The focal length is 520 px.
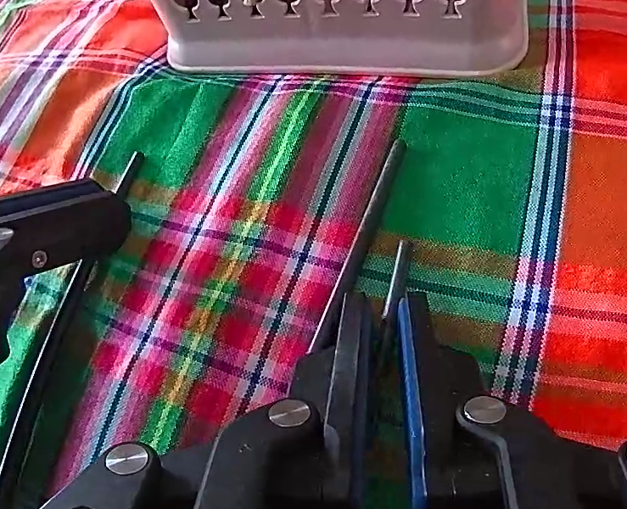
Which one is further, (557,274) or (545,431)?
(557,274)

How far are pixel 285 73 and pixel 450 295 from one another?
0.107 meters

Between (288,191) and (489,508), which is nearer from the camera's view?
(489,508)

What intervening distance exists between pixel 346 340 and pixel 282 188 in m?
0.065

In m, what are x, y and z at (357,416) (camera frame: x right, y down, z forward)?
(0.007, 0.028, 0.086)

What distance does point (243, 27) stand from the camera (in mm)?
179

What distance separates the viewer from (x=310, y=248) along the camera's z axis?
0.481ft

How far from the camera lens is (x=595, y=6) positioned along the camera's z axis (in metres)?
0.166

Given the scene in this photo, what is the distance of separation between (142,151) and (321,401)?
0.128 m

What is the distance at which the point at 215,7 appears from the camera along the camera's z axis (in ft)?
0.574

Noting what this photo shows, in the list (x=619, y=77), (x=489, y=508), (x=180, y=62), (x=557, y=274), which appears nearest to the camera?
(x=489, y=508)

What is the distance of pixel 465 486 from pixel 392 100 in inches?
4.99

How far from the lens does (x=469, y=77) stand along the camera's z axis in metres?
0.164

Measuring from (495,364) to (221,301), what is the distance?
75 millimetres

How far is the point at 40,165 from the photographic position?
19.4 centimetres

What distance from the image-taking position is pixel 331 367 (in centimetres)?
9.9

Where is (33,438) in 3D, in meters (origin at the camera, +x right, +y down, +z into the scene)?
(-0.087, 0.059, 0.139)

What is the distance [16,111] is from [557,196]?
232mm

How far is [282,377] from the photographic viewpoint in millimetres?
132

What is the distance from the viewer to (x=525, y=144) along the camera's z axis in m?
0.145

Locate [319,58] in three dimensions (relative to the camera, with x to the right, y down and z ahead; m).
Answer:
(0.001, -0.070, 0.180)

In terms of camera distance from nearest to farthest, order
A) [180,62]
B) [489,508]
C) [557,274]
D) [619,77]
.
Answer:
1. [489,508]
2. [557,274]
3. [619,77]
4. [180,62]

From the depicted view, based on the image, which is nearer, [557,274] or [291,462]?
[291,462]
